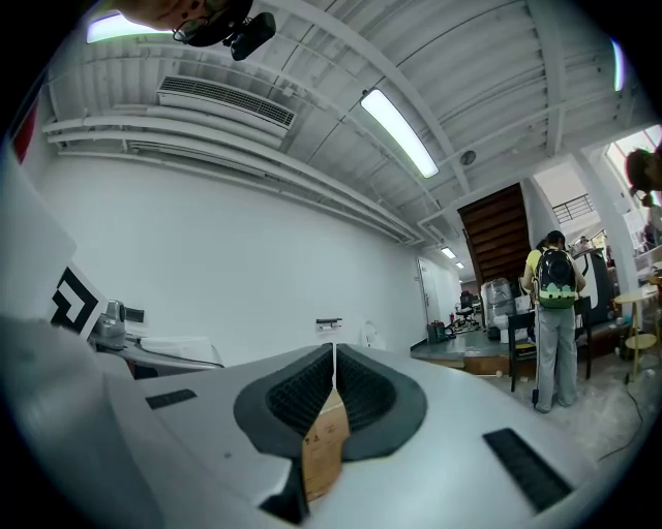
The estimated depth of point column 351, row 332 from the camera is 1.90 metres.
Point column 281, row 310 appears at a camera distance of 1.47 metres.
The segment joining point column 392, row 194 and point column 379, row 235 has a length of 0.82 metres.
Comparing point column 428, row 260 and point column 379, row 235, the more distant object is point column 428, row 260.
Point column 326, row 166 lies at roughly 1.85 metres from the camera.
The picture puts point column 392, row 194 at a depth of 2.40 metres.
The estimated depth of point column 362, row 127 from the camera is 1.16 metres.
